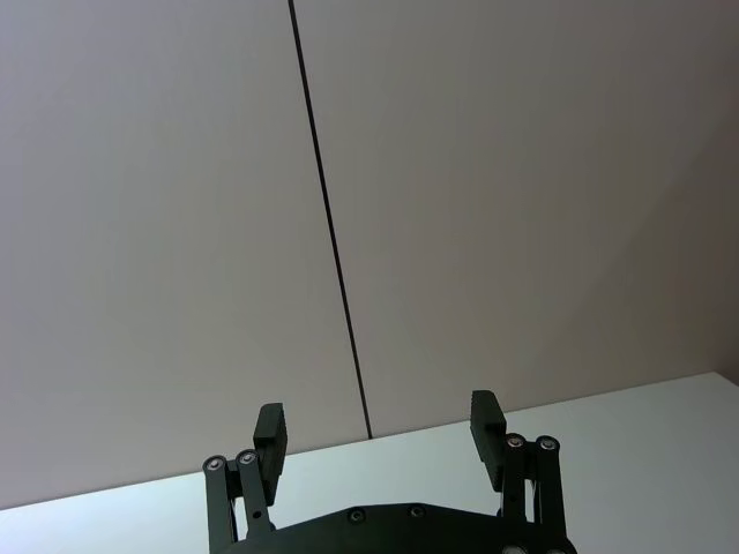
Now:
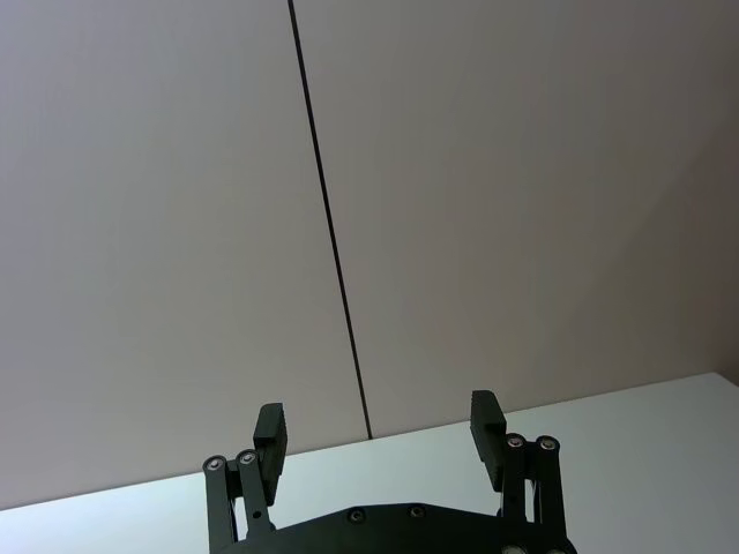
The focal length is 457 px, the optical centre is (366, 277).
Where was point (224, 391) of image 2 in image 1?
[224, 391]
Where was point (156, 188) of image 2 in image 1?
[155, 187]
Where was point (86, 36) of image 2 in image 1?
[84, 34]
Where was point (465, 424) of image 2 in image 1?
[465, 423]
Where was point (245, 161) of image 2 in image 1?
[245, 159]
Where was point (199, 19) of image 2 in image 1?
[198, 17]
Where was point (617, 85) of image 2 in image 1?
[618, 84]
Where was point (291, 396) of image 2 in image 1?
[291, 396]
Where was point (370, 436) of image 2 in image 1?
[370, 436]
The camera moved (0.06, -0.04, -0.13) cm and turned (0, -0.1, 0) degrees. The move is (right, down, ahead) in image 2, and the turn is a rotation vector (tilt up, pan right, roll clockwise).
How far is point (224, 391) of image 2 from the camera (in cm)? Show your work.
Match in image 1: (224, 391)
Lens distortion: small
With the camera's turn undone = (224, 391) rotated by (0, 0.1, 0) degrees = (225, 391)
Parallax in x = 225 - 224 = 1 px, too small to triangulate
Estimated depth: about 48.8 cm
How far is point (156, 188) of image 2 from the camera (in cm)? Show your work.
Match in image 1: (155, 187)
Lens distortion: small
With the camera's turn undone = (155, 187) rotated by (0, 0.1, 0) degrees = (156, 187)
Parallax in y = 187 - 188 = -1 px, too small to triangulate
Estimated depth: about 40.1 cm
